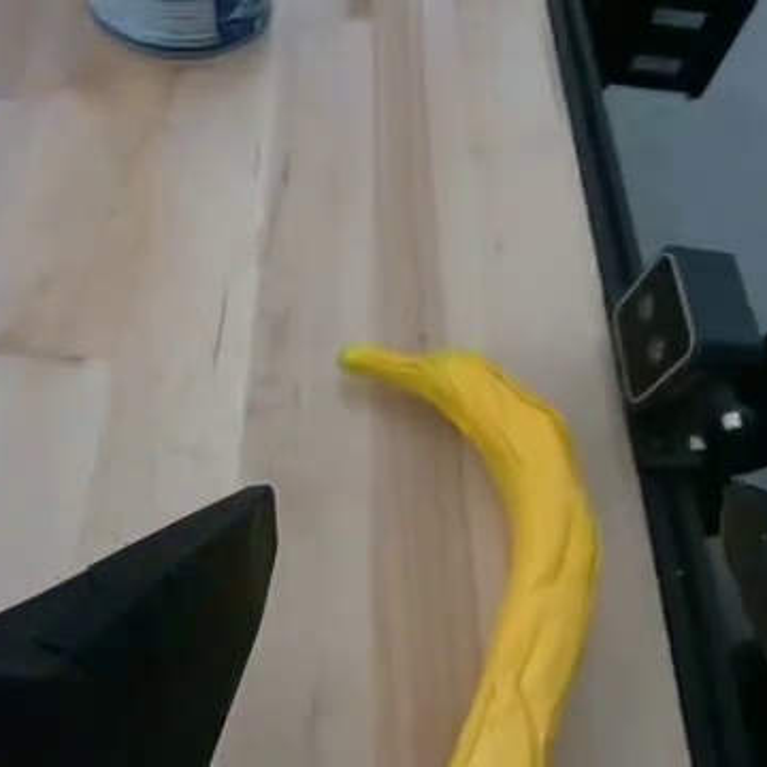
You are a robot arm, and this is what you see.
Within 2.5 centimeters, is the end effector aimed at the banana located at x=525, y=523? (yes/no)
no
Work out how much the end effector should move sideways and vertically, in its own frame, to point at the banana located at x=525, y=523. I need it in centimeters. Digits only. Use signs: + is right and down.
(1.4, 5.0)
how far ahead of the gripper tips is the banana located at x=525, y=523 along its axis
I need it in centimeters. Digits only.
8.0
